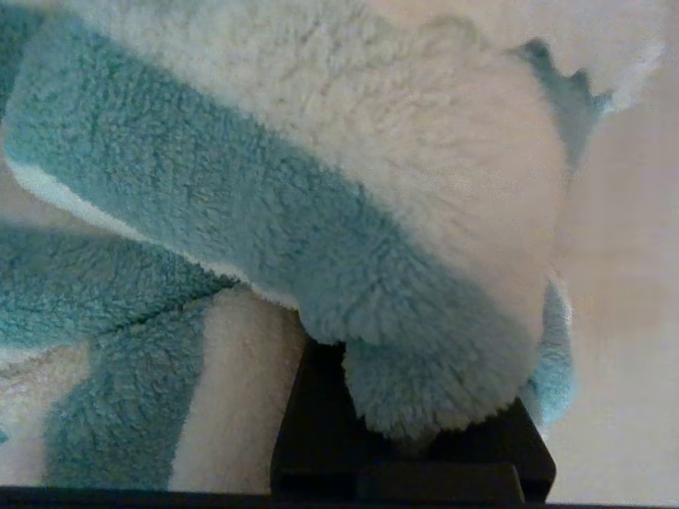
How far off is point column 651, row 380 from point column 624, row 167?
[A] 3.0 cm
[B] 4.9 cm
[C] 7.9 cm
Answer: C
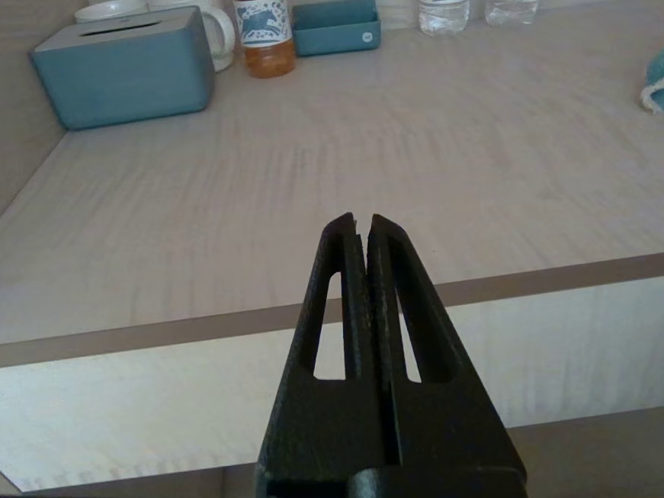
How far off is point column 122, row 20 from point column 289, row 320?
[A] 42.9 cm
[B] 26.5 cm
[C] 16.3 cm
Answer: A
